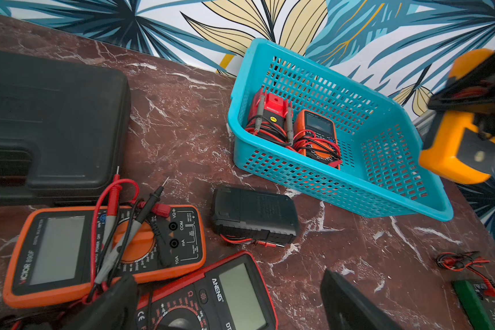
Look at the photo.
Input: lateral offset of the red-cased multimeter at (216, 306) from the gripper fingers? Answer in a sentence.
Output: I need to move sideways to line up with the red-cased multimeter at (216, 306), and the move is 1.4 cm to the left.
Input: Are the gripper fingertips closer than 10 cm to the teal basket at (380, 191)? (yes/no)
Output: no
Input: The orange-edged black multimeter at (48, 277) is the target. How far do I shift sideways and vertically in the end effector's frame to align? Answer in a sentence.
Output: To center the orange-edged black multimeter at (48, 277) on the tool axis, the gripper moves 15.8 cm to the left and 6.4 cm down.
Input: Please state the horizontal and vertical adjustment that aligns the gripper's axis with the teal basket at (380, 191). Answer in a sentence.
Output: To center the teal basket at (380, 191) on the tool axis, the gripper moves 19.8 cm to the right and 4.9 cm down.
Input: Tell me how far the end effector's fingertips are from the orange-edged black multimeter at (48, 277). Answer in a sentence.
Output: The gap between the jaw tips and the orange-edged black multimeter at (48, 277) is about 17.7 cm.
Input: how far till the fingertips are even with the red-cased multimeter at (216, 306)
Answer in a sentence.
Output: The forward offset of the red-cased multimeter at (216, 306) from the gripper's fingertips along the approach axis is 5.8 cm.
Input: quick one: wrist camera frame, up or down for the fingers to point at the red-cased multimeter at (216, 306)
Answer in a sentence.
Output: Seen from the hand camera, aiming at the red-cased multimeter at (216, 306) calls for a shift down.
